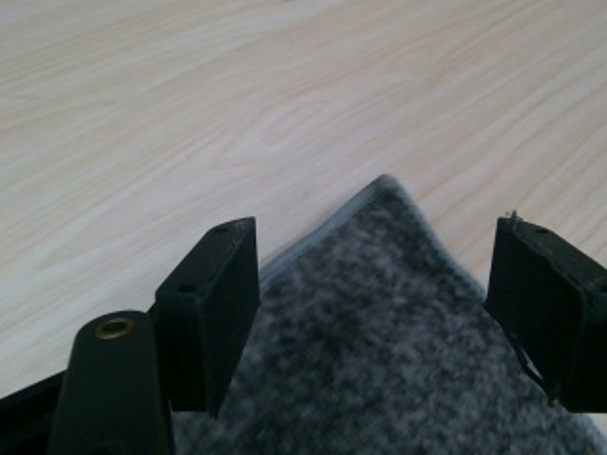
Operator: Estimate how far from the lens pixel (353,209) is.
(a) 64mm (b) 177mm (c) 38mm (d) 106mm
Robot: b
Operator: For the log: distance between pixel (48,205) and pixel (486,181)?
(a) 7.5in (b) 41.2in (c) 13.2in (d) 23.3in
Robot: a
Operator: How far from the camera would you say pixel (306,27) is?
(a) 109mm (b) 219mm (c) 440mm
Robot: b
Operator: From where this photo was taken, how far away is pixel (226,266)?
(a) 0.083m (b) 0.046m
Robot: a
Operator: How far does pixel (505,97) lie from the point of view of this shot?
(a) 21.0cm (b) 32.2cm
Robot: a
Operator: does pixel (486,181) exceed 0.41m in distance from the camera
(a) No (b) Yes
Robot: a
